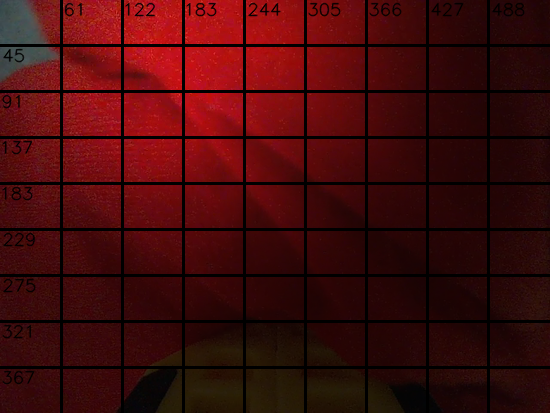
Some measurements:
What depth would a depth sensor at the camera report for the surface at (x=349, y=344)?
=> Close to 6 cm.
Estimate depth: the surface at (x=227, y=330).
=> 8 cm.
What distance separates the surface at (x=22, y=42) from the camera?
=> It's about 7 cm away.
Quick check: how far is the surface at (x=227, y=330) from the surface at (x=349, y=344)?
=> About 3 cm.
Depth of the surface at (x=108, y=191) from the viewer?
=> Looks like 6 cm.
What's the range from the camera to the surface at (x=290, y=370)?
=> 6 cm or so.
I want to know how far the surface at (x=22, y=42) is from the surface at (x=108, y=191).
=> I'd say 4 cm.
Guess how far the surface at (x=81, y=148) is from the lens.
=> Maybe 6 cm.
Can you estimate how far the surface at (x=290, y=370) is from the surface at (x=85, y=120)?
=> Estimated: 6 cm.
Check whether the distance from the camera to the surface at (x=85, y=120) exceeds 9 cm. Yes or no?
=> no
